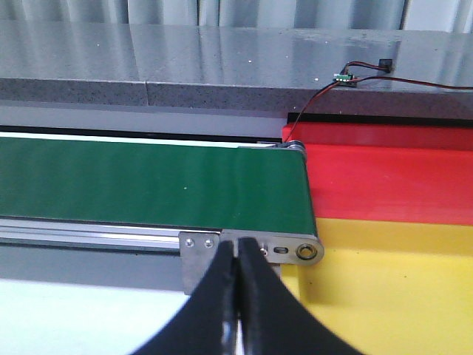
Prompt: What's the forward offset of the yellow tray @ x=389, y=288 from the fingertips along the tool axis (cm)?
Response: 17.0 cm

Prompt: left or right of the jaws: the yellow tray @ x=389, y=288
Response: right

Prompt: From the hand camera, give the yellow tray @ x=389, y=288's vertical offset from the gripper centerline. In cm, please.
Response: down by 14.1 cm

